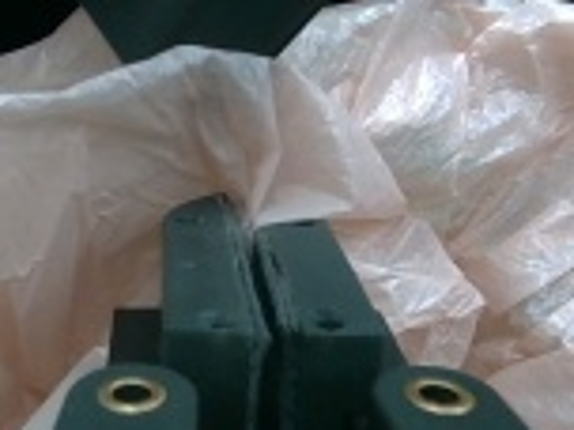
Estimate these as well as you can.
### what depth is pixel (168, 424) at
In cm, please.
6.5 cm

### depth of pixel (462, 160)
In cm, please.
14.0 cm

### How far does the camera sit from pixel (405, 394) in cm?
7.2 cm

### 4 cm: is pixel (179, 1) farther than that from the camera? (Y/N)
Y

### the depth at pixel (424, 379) in cm?
7.4 cm

### What is the depth value of pixel (24, 198) in cm?
11.1 cm

### Give me the range from the camera to pixel (175, 39). In cm, please.
9.2 cm

